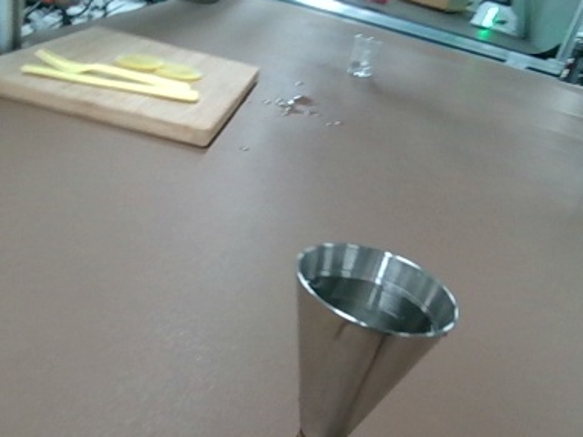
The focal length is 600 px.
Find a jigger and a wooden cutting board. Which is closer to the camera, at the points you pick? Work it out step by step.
Jigger: at (376, 342), depth ≈ 15.4 cm
Wooden cutting board: at (194, 123), depth ≈ 56.7 cm
Depths: 15.4 < 56.7
Closer to the camera: jigger
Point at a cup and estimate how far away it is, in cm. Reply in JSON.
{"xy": [359, 73], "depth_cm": 106.3}
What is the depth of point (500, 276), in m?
0.474
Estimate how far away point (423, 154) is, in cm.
71.8
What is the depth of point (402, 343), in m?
0.154
